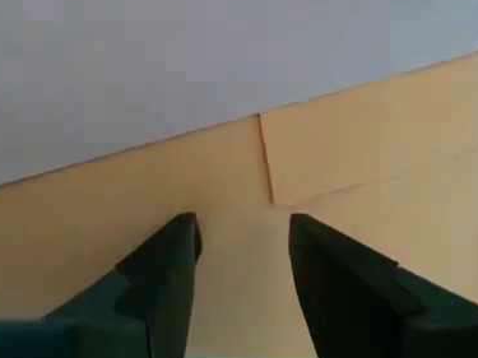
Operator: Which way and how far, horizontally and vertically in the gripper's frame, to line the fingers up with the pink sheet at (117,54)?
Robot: Left: 3.2 cm, then up: 4.7 cm
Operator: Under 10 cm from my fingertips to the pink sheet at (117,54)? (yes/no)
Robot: Yes
